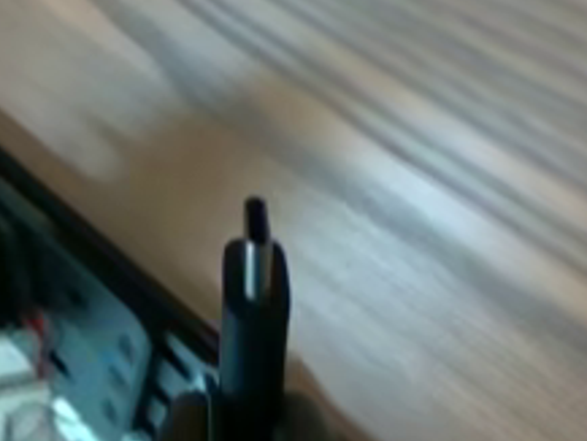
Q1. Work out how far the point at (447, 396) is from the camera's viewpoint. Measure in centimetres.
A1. 30.3 cm.

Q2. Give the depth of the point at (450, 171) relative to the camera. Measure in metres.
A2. 0.280 m.

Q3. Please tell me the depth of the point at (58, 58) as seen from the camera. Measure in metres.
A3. 0.394 m.

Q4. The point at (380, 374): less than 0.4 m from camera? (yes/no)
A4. Yes.

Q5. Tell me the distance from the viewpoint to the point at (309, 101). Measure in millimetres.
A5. 308 mm.

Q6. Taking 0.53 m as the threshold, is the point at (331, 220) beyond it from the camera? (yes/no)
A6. No.

